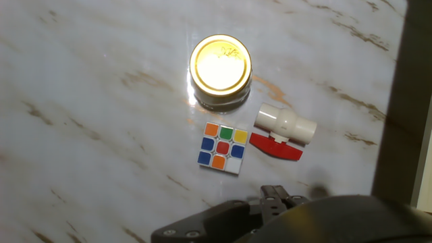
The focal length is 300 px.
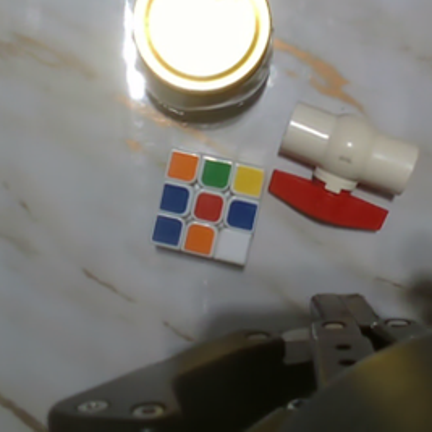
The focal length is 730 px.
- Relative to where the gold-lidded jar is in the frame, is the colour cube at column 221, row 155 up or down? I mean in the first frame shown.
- Down
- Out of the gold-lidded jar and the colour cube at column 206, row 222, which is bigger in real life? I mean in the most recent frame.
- The gold-lidded jar
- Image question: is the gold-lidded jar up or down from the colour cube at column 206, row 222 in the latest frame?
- Up
